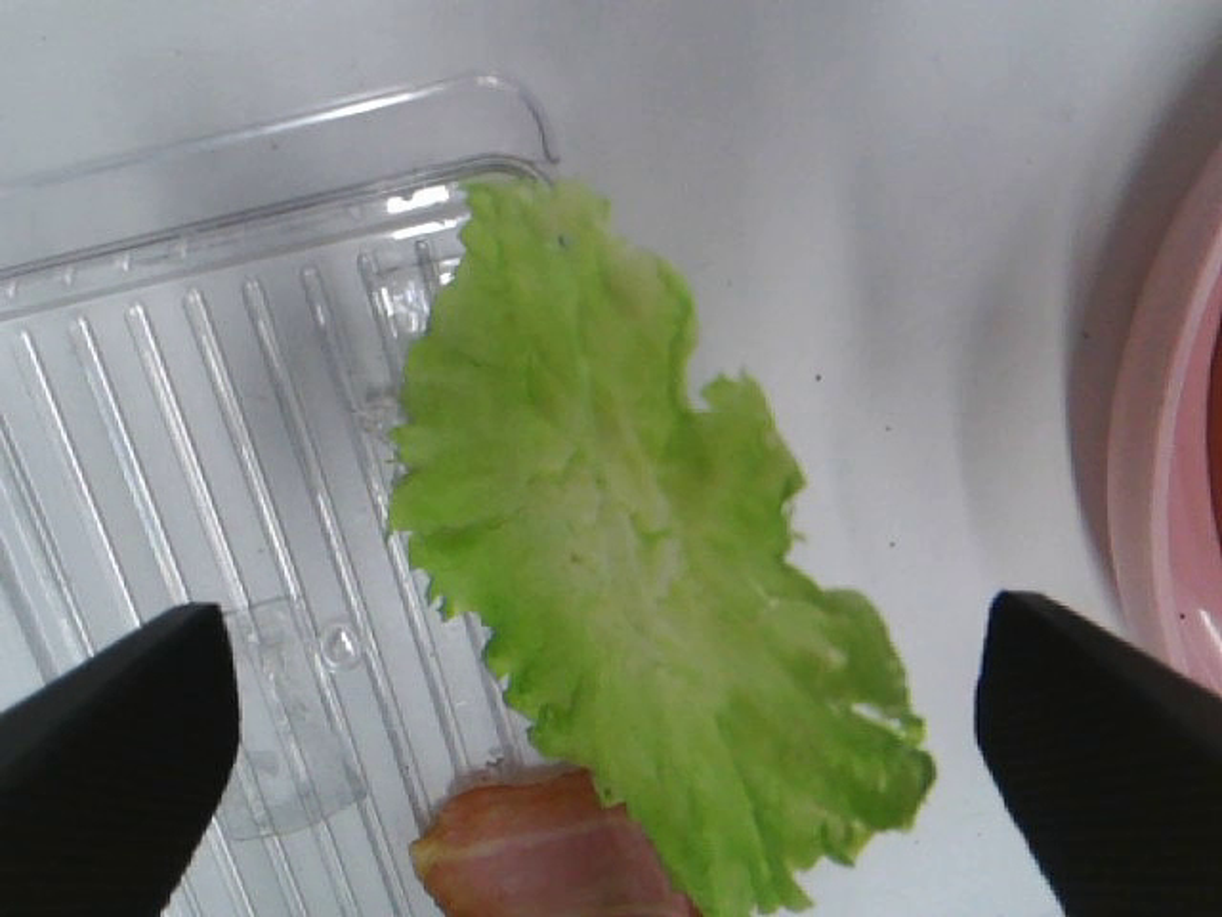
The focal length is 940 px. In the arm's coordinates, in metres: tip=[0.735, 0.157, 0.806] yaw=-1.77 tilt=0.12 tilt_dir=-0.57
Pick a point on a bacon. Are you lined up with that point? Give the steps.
Bacon: at (510, 849)
Spot straight below the gripper: (596, 574)
Error right in the image ≈ -0.016 m
Error up in the image ≈ -0.080 m
Image right, in the arm's axes = (cos(yaw), sin(yaw)) = (cos(-1.77), sin(-1.77)) = (-0.198, -0.980)
Image up, in the arm's axes = (-sin(yaw), cos(yaw)) = (0.980, -0.198)
Move = error right × image right + error up × image up = -0.016 × (-0.198, -0.980) + (-0.080) × (0.980, -0.198) = (-0.075, 0.032) m
New position = tip + move = (0.735, 0.157) + (-0.075, 0.032) = (0.660, 0.189) m
Distance to move = √((-0.075)² + 0.032²) = 0.082 m
Lined up (within 0.02 m)? 0.082 ≥ 0.02, so no
